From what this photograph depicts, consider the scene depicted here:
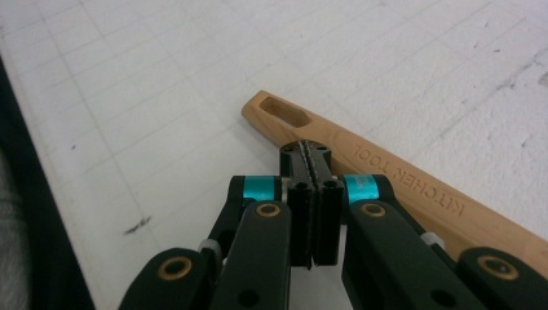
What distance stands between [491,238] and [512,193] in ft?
0.131

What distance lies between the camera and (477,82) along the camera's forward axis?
131 millimetres

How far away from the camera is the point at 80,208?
11.0 cm

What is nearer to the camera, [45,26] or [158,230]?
[158,230]

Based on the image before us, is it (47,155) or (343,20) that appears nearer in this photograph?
(47,155)

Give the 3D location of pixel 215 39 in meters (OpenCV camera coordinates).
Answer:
(-0.032, -0.063, 0.153)

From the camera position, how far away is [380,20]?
15.4 cm

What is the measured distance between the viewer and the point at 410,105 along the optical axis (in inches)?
4.96

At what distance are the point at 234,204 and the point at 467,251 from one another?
2.17 inches

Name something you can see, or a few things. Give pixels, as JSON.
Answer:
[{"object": "wooden handle", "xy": [400, 187]}]

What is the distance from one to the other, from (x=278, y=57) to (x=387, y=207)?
0.332 ft

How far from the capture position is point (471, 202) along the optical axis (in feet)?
0.275

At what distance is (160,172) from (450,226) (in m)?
0.105

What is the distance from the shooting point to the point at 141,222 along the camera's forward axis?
10.6 centimetres

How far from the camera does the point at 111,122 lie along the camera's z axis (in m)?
0.129

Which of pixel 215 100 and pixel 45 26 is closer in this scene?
pixel 215 100

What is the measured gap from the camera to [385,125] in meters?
0.121

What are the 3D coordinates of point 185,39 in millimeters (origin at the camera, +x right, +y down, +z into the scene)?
(-48, -63, 154)
